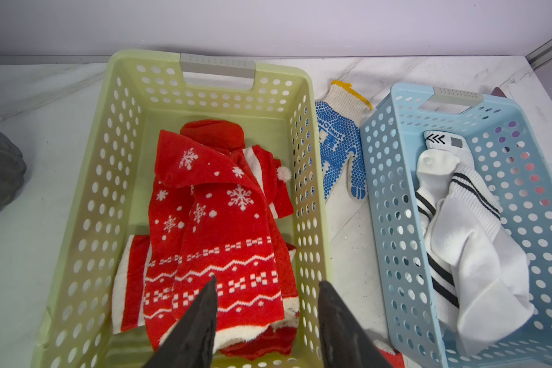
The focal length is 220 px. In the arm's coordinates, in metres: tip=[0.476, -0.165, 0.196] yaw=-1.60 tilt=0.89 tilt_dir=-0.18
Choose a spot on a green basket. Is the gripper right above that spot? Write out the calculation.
Green basket: pixel (148, 102)
Spot straight below the gripper: (252, 283)
Error right in the picture ≈ -0.131 m
Error up in the picture ≈ 0.192 m
Picture right, in the arm's axes = (cos(yaw), sin(yaw)) = (cos(-1.60), sin(-1.60)) = (-0.029, -1.000)
Picture up, in the arm's axes = (-sin(yaw), cos(yaw)) = (1.000, -0.029)
Move = error right · picture right + error up · picture up = -0.131 · (-0.029, -1.000) + 0.192 · (1.000, -0.029) = (0.196, 0.125) m
New position = tip + move = (0.476, -0.165) + (0.196, 0.125) = (0.672, -0.040) m
Length of the move = √(0.196² + 0.125²) = 0.232 m
Lined up (within 0.02 m)? 0.232 ≥ 0.02, so no
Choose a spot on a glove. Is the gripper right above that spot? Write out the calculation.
Glove: pixel (344, 107)
Spot straight below the gripper: (252, 283)
Error right in the picture ≈ 0.143 m
Error up in the picture ≈ 0.224 m
Picture right, in the arm's axes = (cos(yaw), sin(yaw)) = (cos(-1.60), sin(-1.60)) = (-0.029, -1.000)
Picture up, in the arm's axes = (-sin(yaw), cos(yaw)) = (1.000, -0.029)
Move = error right · picture right + error up · picture up = 0.143 · (-0.029, -1.000) + 0.224 · (1.000, -0.029) = (0.220, -0.149) m
New position = tip + move = (0.476, -0.165) + (0.220, -0.149) = (0.696, -0.314) m
Length of the move = √(0.220² + (-0.149)²) = 0.266 m
Lined up (within 0.02 m)? 0.266 ≥ 0.02, so no
